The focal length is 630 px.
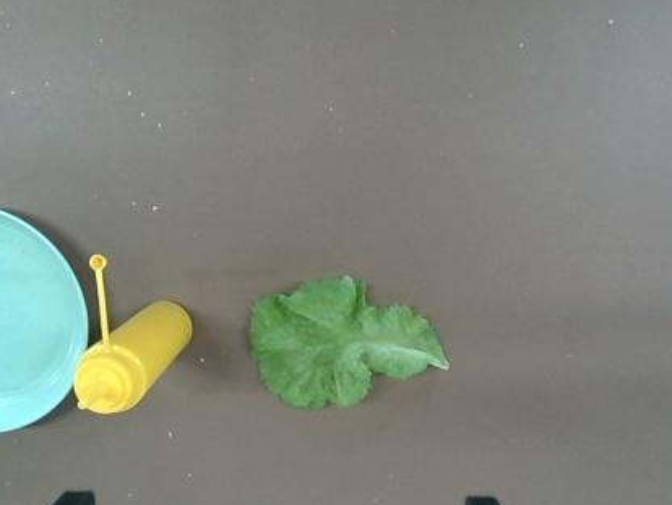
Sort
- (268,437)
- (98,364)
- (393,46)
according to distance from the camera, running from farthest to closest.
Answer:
(268,437) > (393,46) > (98,364)

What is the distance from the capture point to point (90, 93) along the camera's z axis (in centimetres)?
51.7

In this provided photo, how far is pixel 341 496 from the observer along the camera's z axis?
0.560 metres

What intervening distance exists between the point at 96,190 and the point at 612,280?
1.451 ft

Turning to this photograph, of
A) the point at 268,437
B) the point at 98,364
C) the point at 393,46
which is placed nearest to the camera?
the point at 98,364

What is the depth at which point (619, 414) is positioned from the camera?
548mm

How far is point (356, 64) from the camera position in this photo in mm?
513

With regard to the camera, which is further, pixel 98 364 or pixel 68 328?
pixel 68 328

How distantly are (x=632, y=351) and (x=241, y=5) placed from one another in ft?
1.434

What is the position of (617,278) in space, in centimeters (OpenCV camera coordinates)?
(23.9, 2.2, 53.3)

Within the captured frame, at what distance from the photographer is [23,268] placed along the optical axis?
528 millimetres

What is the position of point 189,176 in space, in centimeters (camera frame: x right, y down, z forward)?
(-12.2, -6.3, 52.5)

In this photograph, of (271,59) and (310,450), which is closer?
(271,59)

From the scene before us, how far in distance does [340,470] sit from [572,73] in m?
0.390

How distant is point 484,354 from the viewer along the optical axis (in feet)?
1.780

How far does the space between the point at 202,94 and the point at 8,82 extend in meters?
0.160

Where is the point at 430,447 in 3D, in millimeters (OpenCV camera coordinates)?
(85, 174, 553)

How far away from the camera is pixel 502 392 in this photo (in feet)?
1.793

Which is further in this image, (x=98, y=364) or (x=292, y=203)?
(x=292, y=203)

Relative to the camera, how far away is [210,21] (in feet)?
1.671

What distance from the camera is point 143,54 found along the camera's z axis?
512 mm

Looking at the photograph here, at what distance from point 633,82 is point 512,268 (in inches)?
7.00

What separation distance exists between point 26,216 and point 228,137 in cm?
18.6
